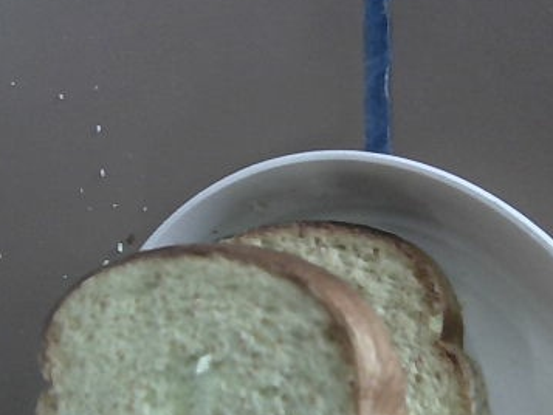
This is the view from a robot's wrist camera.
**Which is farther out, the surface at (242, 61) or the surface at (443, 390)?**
The surface at (242, 61)

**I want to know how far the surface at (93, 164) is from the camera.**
312 mm

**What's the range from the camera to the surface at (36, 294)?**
325 mm

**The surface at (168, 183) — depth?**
288 mm

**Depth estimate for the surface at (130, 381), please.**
154 mm

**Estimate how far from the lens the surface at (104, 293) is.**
162 mm

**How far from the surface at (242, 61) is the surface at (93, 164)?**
84 mm

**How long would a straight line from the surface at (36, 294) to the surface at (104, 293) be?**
178 mm

